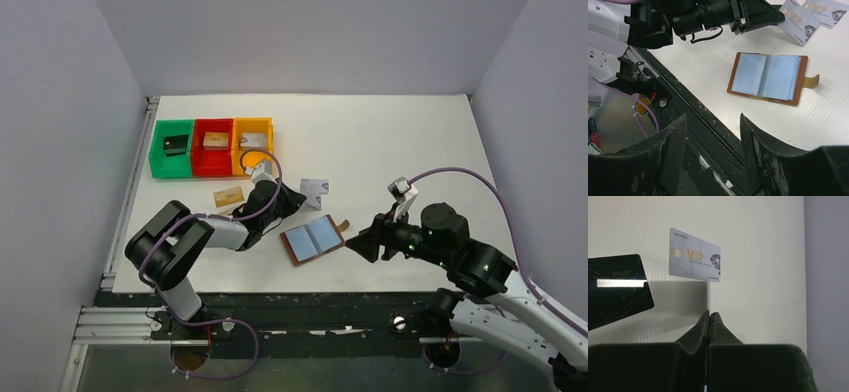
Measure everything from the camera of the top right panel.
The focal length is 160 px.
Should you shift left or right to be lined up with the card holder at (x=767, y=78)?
Right.

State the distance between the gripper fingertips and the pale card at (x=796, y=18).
11.8 inches, roughly.

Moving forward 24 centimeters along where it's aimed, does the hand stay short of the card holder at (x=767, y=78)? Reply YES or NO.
NO

